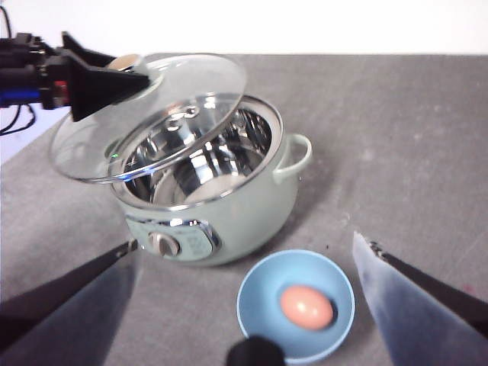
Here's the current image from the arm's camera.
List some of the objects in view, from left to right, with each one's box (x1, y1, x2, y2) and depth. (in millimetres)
blue bowl: [236, 249, 355, 364], 381 mm
orange egg: [280, 285, 333, 330], 359 mm

